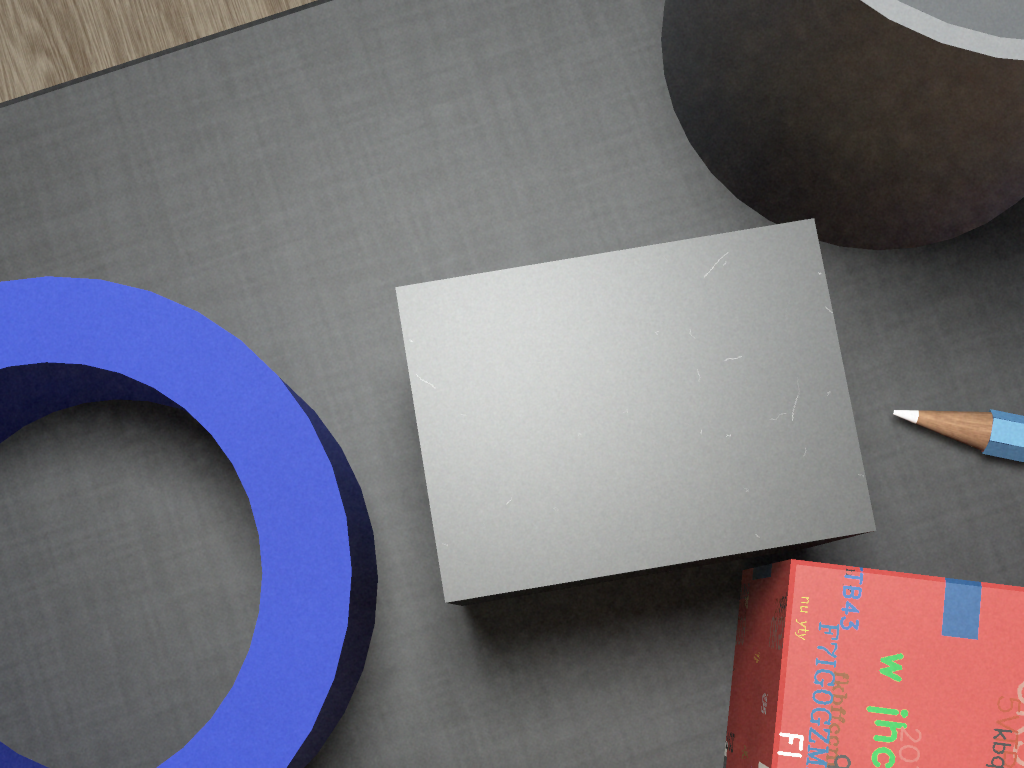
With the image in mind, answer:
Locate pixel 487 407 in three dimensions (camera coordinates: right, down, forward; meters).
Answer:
(-0.004, 0.004, 0.262)

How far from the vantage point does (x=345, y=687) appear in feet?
0.978

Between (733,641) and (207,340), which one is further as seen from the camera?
(733,641)

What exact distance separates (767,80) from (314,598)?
0.385ft

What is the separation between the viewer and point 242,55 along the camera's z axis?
33.9 centimetres

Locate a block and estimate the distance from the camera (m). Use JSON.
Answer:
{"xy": [633, 413], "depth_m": 0.261}

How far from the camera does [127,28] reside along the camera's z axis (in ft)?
4.153

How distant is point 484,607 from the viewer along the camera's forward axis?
0.321m

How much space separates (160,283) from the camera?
1.088 ft

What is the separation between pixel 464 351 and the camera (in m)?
0.263

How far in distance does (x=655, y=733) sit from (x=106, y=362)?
0.129 metres

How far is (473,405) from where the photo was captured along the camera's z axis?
26.2 cm

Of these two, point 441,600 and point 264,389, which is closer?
point 264,389

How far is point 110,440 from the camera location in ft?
1.072

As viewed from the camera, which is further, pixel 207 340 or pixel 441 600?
pixel 441 600

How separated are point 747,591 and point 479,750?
0.204 ft

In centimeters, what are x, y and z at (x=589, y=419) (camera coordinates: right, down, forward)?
(1.3, 0.6, 26.1)

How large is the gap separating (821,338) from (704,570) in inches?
2.96
